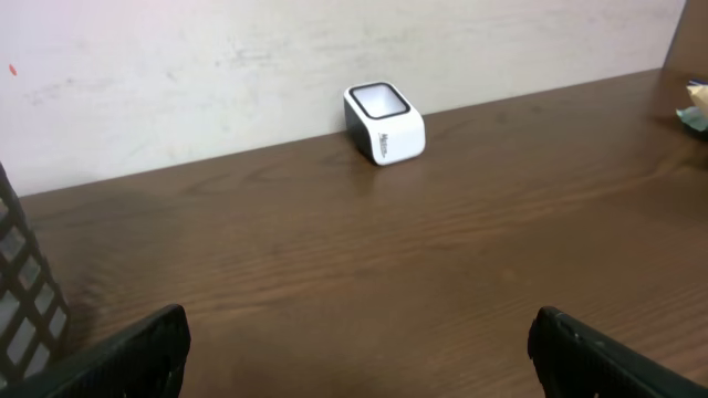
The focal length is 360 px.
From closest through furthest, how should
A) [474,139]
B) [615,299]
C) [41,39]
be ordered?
[615,299] < [41,39] < [474,139]

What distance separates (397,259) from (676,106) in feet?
2.162

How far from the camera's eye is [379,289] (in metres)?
0.323

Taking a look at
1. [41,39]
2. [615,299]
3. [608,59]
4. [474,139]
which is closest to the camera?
[615,299]

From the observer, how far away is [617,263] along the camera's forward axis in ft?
1.093

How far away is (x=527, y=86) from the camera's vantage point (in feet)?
2.410

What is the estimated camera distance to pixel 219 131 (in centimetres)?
56.1

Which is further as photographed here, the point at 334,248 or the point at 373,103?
the point at 373,103

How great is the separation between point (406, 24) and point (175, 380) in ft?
1.992

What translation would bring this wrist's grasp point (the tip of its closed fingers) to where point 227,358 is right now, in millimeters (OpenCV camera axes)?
(-98, 87, 176)

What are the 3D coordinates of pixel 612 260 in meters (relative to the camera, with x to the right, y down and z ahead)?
(0.242, 0.057, 0.338)

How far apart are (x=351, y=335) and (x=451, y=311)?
0.086 m

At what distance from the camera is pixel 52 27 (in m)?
0.431

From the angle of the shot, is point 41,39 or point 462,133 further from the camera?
point 462,133

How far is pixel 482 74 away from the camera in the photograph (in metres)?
0.682

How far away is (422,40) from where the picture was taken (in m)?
0.607

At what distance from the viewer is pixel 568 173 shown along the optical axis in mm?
478

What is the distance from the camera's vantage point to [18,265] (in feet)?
0.686

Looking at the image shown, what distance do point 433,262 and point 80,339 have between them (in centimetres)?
31.2

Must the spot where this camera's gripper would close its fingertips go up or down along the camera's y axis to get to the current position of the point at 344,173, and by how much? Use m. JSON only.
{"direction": "up", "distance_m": 0.072}

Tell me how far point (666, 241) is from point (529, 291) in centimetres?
17.0

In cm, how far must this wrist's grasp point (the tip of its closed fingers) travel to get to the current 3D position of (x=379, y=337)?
20.1

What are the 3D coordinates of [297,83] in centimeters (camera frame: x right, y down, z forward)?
(-9.5, -18.5, 56.9)

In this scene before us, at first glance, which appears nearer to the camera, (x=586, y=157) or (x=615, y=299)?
(x=615, y=299)

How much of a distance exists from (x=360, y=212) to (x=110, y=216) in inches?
12.39

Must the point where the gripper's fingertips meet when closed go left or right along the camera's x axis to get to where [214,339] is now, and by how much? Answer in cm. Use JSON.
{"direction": "left", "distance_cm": 11.4}

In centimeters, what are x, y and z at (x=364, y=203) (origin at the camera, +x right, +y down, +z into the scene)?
(0.9, 0.5, 43.9)
